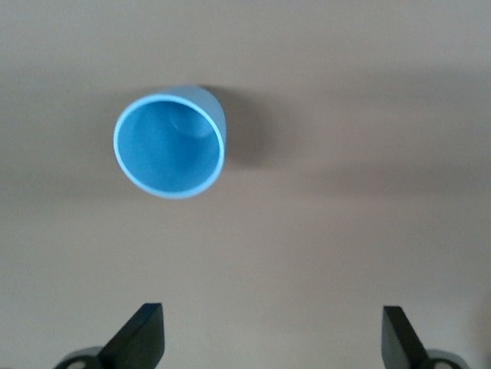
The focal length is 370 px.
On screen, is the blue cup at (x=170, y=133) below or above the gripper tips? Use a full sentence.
In the frame, the blue cup at (x=170, y=133) is above the gripper tips.
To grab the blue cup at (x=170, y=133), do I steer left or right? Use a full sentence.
Aligning the TCP with the blue cup at (x=170, y=133) requires a shift to the left.
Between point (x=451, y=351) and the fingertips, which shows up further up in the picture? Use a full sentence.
The fingertips are further up in the picture.
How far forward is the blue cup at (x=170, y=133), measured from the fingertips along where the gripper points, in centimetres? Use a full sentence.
Along where the gripper points, the separation between its tips and the blue cup at (x=170, y=133) is 20.4 centimetres.
